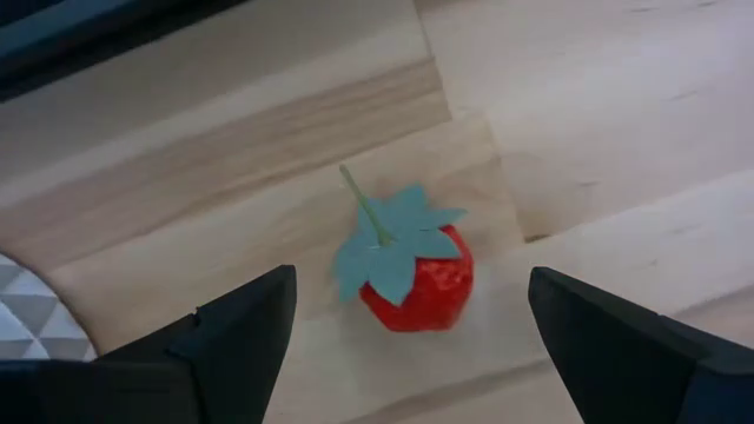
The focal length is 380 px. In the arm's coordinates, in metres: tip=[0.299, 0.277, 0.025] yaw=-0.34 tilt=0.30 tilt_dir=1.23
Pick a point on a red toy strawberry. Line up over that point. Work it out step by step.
Red toy strawberry: pixel (412, 277)
Spot straight below the gripper: (415, 282)
Gap right in the picture ≈ -0.003 m
Gap up in the picture ≈ 0.005 m
Picture right, in the arm's axes = (cos(yaw), sin(yaw)) = (cos(-0.34), sin(-0.34)) = (0.943, -0.333)
Picture up, in the arm's axes = (-sin(yaw), cos(yaw)) = (0.333, 0.943)
Move = gap right × picture right + gap up × picture up = -0.003 × (0.943, -0.333) + 0.005 × (0.333, 0.943) = (-0.001, 0.006) m
New position = tip + move = (0.299, 0.277) + (-0.001, 0.006) = (0.298, 0.283) m
Length of the move = √((-0.001)² + 0.006²) = 0.006 m
Lined up before the move (within 0.02 m)? 0.006 < 0.02, so yes
